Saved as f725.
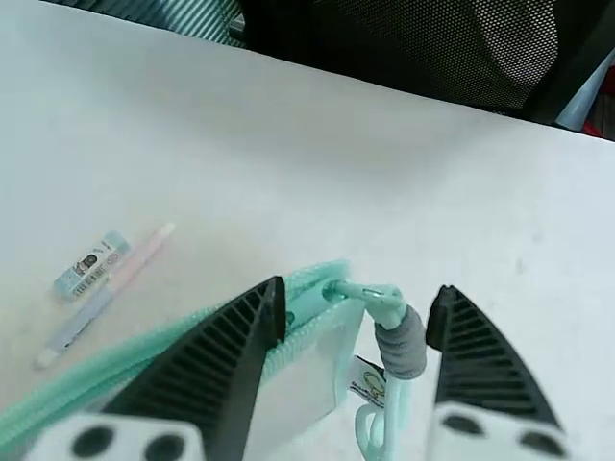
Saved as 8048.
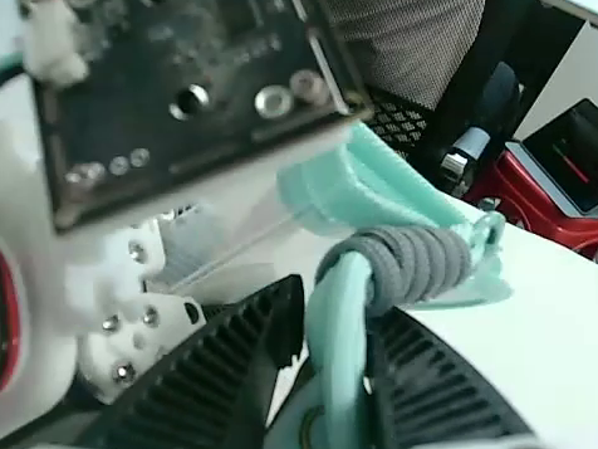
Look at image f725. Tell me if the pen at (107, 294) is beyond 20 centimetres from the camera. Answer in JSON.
{"value": true}

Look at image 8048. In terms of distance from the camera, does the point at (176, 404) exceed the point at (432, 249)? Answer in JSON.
{"value": false}

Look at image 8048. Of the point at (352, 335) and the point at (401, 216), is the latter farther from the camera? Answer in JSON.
{"value": true}

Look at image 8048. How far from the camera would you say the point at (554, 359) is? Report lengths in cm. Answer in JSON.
{"value_cm": 41.6}

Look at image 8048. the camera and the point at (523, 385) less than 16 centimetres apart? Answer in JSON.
{"value": false}

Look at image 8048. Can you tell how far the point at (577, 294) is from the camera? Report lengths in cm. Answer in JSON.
{"value_cm": 48.2}

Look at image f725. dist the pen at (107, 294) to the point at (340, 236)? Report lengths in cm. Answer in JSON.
{"value_cm": 18.6}

